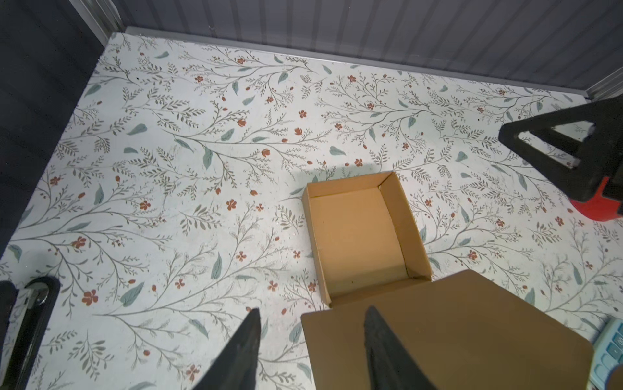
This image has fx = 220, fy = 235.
Operator: Horizontal alignment with the cardboard at pixel (477, 337) requires moving which way, left or right? Answer in a sentence.
Robot: From the hand's current position, the cardboard at pixel (477, 337) is to the right.
Operator: How far is it from the fingertips to the box at pixel (371, 259)? Reply in plain English.
Robot: Straight-line range from the fingertips to the box at pixel (371, 259): 0.275 m.
Operator: Compute the up-down displacement of the cardboard at pixel (477, 337) from the gripper's pointing axis in the tool frame. Answer in a sentence.
Robot: The up/down offset of the cardboard at pixel (477, 337) from the tool axis, in the gripper's own frame, is 0.113 m down.
Operator: Advance the TCP 0.09 m along its approach direction: would it remain short of the cardboard at pixel (477, 337)?
Robot: no
